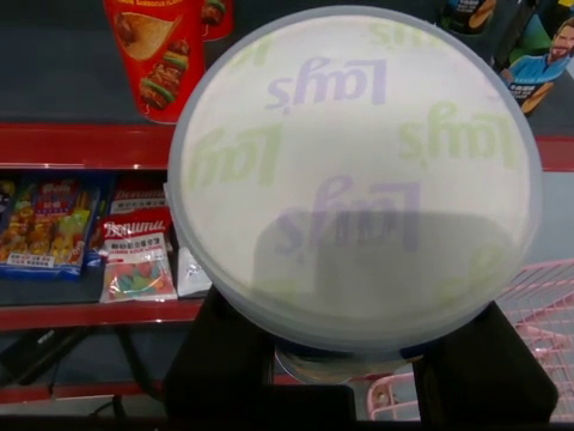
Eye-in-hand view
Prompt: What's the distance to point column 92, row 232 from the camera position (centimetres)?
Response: approx. 73.6 cm

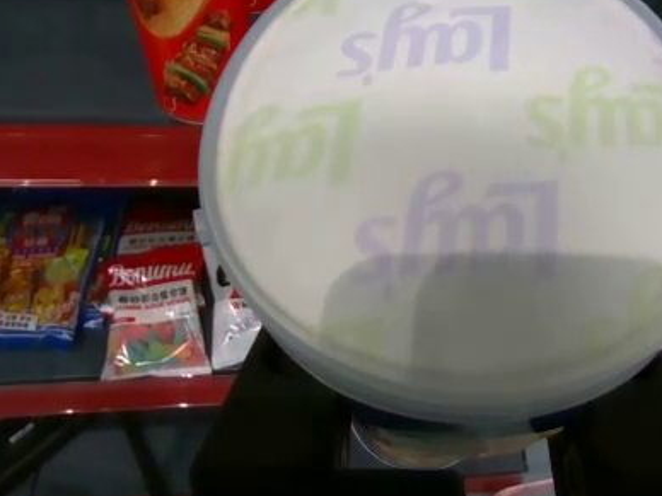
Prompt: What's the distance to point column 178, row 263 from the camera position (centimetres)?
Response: approx. 75.0 cm

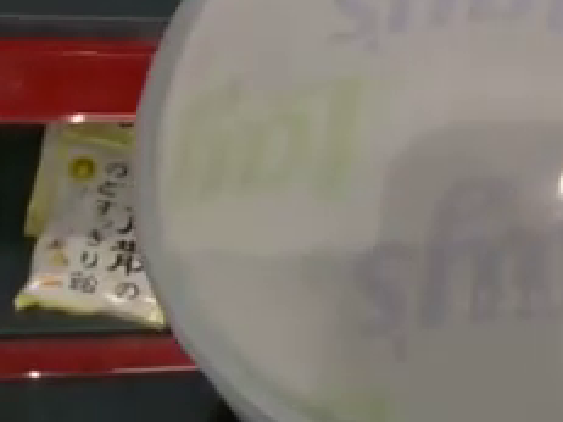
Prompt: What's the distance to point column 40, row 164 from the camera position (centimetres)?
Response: approx. 81.9 cm

